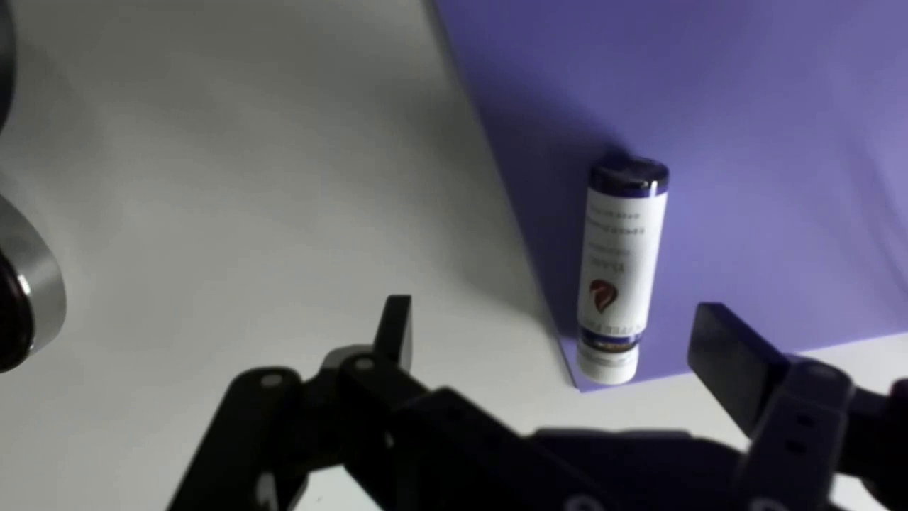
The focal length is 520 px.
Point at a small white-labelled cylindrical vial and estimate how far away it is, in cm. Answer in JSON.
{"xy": [621, 263], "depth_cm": 16.4}
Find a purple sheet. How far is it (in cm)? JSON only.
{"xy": [745, 143], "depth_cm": 16.4}
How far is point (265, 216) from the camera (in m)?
0.204
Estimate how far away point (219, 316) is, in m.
0.231
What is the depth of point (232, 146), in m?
0.193
